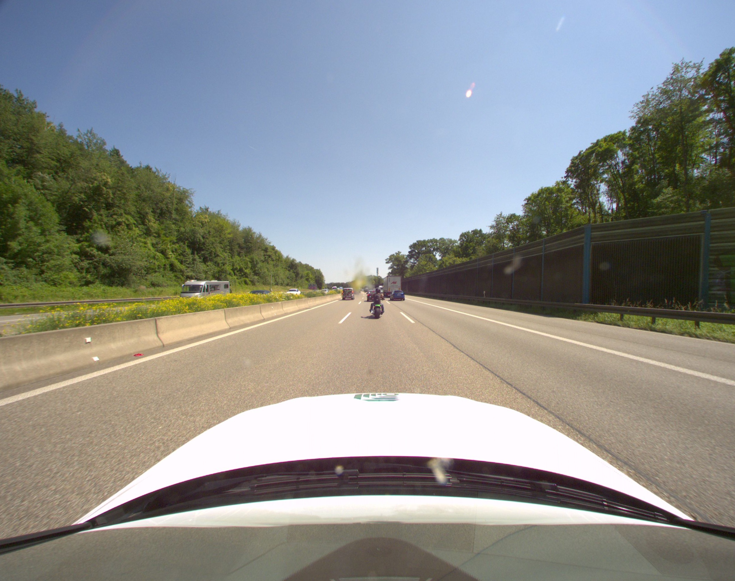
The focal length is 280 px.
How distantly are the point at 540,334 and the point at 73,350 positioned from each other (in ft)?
38.9

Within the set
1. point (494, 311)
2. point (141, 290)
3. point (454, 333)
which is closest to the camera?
point (454, 333)

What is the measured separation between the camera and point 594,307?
1276 centimetres

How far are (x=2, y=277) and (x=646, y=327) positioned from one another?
42.7m

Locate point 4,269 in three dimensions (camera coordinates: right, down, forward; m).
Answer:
(-32.21, -1.70, 24.06)

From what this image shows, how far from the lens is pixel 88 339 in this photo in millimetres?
5805

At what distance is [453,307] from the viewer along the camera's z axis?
74.5ft

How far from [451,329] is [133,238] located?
44087 mm

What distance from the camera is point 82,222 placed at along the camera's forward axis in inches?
1447

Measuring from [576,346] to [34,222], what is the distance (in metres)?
45.5

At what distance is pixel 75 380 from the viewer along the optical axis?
481cm

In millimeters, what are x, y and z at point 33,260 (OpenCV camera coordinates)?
(-33207, -2708, 26887)

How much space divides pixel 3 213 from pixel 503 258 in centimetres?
4835

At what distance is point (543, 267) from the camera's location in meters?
18.9

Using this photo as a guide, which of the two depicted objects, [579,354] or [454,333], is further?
[454,333]

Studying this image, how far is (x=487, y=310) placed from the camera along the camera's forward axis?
18.7 m

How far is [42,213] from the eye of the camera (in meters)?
28.1

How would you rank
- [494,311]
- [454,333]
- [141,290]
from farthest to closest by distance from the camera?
1. [141,290]
2. [494,311]
3. [454,333]

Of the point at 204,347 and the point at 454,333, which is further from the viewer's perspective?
the point at 454,333

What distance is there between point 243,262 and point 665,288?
3069 inches

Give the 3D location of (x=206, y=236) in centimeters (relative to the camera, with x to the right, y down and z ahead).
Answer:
(-3622, -1123, 5981)

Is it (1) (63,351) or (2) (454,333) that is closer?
(1) (63,351)

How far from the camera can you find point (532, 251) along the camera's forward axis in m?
20.3
